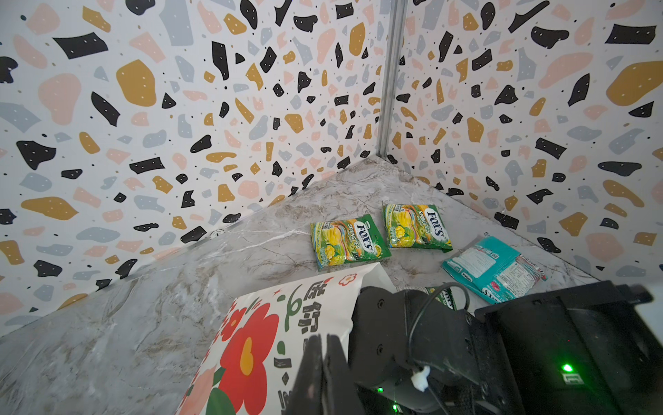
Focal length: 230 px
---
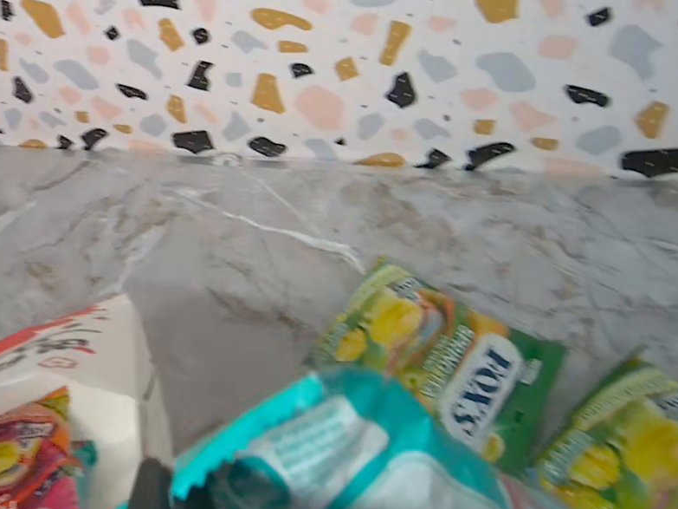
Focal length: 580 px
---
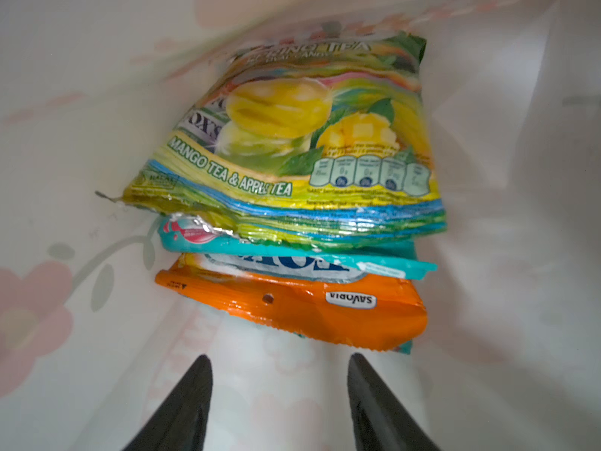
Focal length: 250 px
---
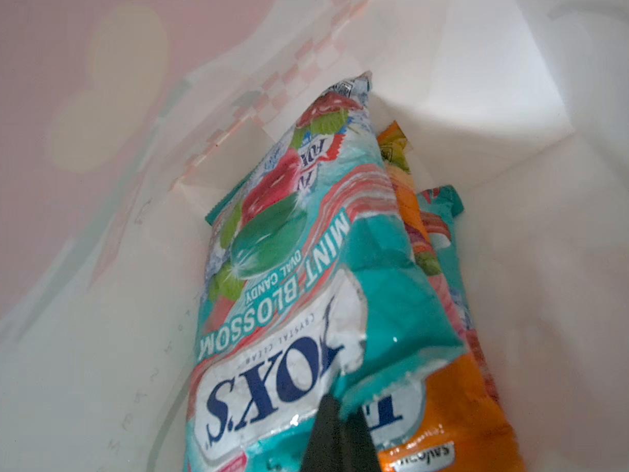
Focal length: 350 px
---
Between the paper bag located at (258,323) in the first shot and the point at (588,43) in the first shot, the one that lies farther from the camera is the point at (588,43) in the first shot.
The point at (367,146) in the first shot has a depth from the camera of 32.8 inches.
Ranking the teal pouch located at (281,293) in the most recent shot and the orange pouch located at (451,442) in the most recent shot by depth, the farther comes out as the teal pouch.
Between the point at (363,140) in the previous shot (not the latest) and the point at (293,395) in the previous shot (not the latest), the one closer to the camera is the point at (363,140) in the previous shot (not the latest).
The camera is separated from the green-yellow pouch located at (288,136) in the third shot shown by 4.7 inches.
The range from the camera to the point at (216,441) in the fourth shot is 5.1 inches.
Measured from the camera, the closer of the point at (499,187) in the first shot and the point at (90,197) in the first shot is the point at (90,197) in the first shot.
